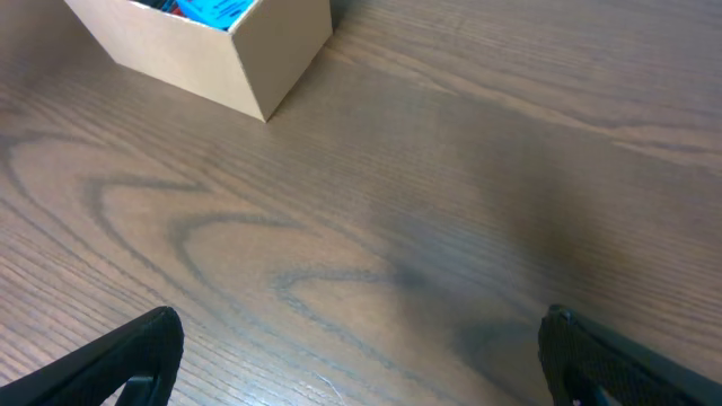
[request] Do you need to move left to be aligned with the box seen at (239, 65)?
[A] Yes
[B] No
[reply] A
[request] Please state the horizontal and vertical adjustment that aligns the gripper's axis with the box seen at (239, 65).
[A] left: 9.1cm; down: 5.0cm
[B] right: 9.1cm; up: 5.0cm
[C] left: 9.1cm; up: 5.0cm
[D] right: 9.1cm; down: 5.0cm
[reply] C
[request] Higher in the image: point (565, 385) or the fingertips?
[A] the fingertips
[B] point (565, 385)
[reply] A
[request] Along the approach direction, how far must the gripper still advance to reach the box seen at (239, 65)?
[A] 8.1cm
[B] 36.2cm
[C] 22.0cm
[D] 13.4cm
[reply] C
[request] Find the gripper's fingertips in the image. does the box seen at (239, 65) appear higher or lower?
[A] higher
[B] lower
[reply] A
